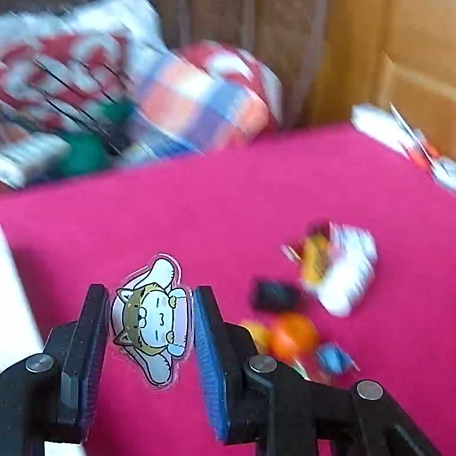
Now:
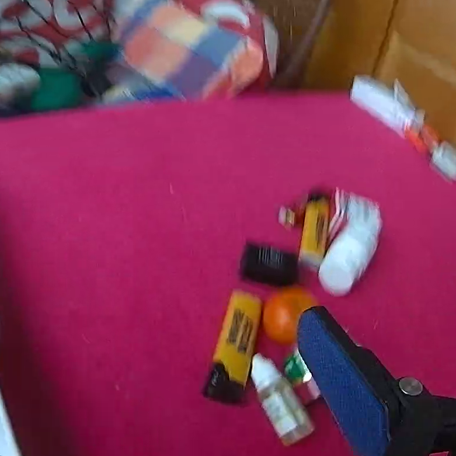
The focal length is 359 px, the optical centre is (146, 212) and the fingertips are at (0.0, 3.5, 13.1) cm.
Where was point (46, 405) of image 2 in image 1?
[102, 420]
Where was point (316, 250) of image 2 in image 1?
[317, 279]
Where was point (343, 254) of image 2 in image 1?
[341, 280]
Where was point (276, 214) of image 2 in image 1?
[281, 252]
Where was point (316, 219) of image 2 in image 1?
[315, 252]
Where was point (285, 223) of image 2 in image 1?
[290, 259]
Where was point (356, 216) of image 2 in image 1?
[351, 245]
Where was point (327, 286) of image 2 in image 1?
[330, 310]
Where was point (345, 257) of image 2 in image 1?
[343, 282]
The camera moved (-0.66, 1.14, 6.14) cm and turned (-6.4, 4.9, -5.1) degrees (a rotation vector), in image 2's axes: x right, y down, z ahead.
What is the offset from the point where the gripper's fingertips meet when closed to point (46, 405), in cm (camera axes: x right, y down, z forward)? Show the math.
In image 1: (102, 420)
Lens distortion: too large to triangulate
Depth ≈ 18.2 cm
Right of the camera ≈ -5.9 cm
Down from the camera ≈ 11.3 cm
From the fingertips = (right, down, depth) - fingertips = (-5.9, 11.3, 18.2) - (0.0, 3.5, 13.1) = (-5.9, 7.8, 5.1) cm
Is that point where the fingertips would close? no
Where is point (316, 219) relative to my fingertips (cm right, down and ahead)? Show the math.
In image 1: (315, 252)
Lens distortion: too large to triangulate
Depth ≈ 30.2 cm
Right of the camera ≈ 15.5 cm
Down from the camera ≈ 0.7 cm
From the fingertips = (right, down, depth) - fingertips = (15.5, 0.7, 30.2) - (0.0, 3.5, 13.1) = (15.5, -2.8, 17.1) cm
Is that point where the fingertips would close? no
